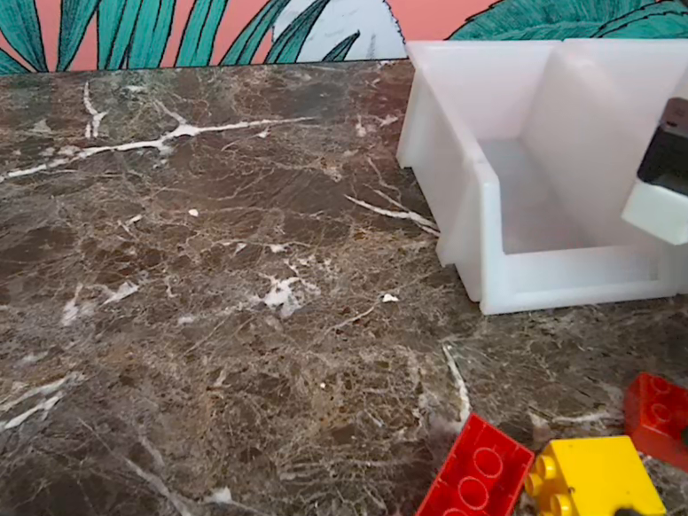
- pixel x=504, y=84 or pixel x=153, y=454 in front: Pixel x=153, y=454.
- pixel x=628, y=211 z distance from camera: 0.26 meters.
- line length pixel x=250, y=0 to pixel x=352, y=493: 0.39 meters.
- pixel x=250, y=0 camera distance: 0.50 meters.
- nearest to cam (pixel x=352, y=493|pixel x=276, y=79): Pixel x=352, y=493.
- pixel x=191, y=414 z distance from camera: 0.30 meters.
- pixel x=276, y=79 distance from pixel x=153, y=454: 0.32 meters.
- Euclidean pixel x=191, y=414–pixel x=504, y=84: 0.31 meters.
